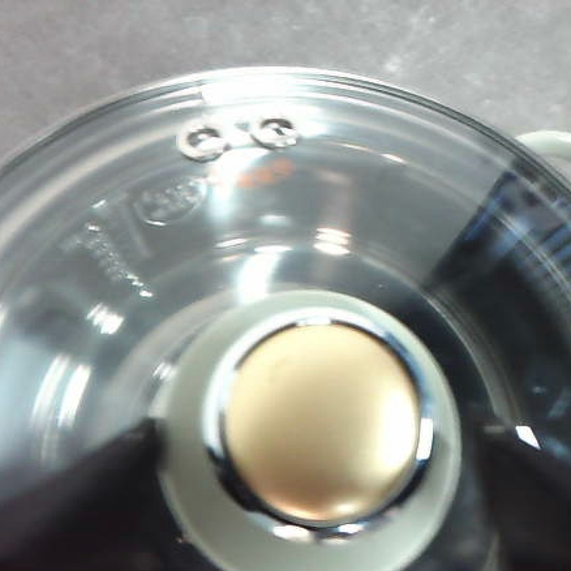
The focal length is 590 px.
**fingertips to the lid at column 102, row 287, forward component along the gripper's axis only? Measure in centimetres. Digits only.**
8.0

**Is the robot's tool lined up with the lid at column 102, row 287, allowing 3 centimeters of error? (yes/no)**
No.

